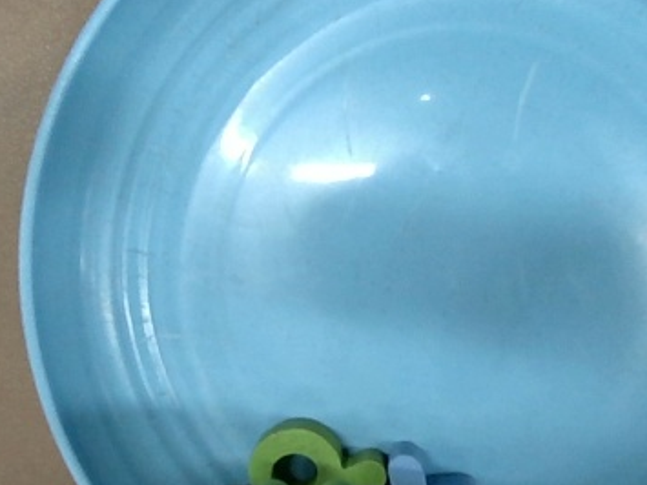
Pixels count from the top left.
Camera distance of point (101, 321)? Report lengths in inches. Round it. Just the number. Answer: 7
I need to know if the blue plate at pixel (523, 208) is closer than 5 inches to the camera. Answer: Nope.
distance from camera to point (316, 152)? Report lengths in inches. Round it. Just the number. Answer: 7
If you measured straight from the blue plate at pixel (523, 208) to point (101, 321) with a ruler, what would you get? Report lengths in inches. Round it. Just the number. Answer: 4
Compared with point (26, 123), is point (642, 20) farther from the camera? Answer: Nope.
